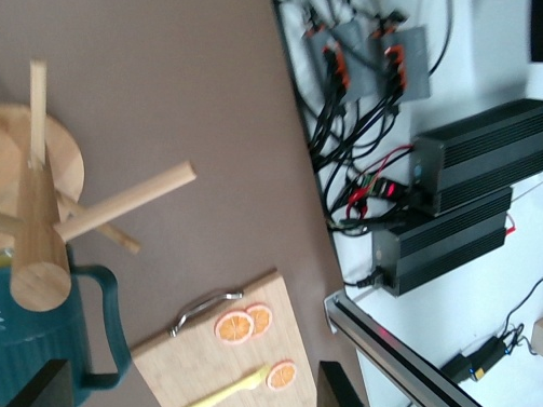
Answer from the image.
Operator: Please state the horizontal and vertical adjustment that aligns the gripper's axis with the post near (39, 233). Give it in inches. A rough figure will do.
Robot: Left: 3in, then up: 2in
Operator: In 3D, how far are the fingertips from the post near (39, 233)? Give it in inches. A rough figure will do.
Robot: 4in
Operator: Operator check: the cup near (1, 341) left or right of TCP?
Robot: Left
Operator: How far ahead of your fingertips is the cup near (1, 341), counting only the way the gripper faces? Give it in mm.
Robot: 45mm
